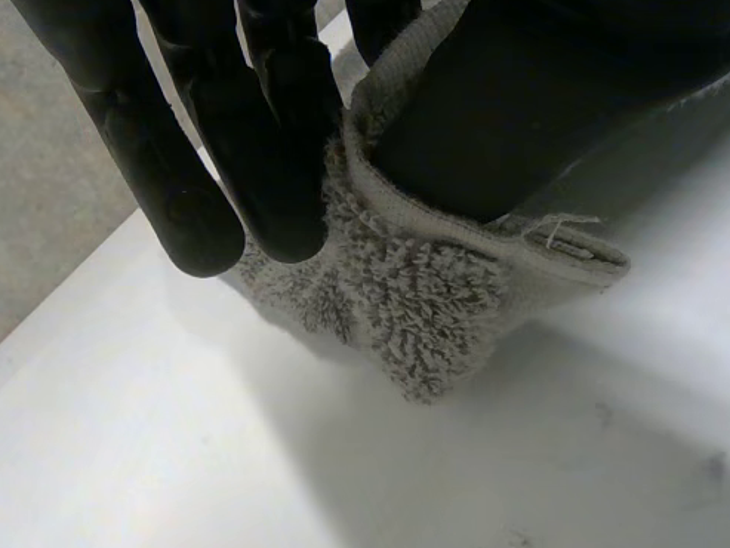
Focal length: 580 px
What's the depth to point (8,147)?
54.7 cm
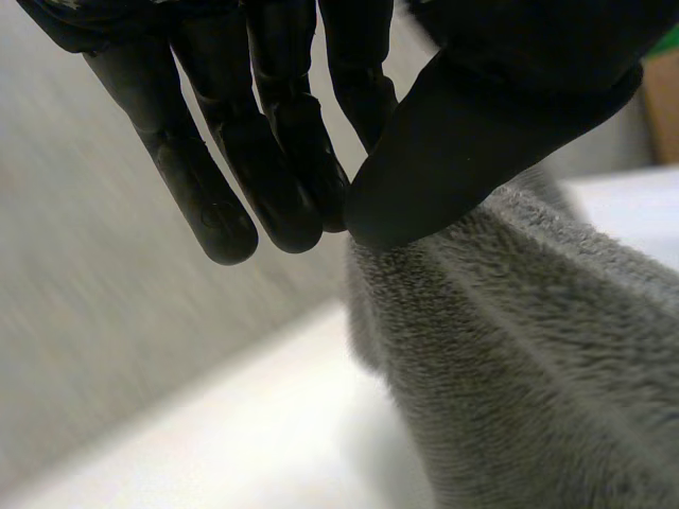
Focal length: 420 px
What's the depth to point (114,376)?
61.6 cm
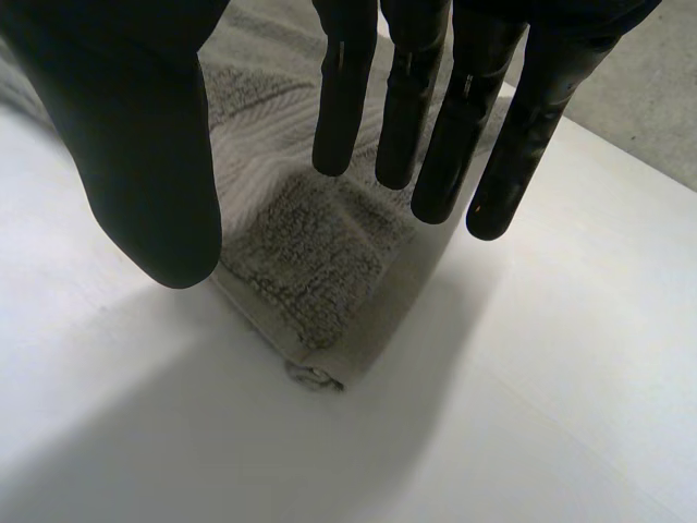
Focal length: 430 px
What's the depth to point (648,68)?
51.7 cm
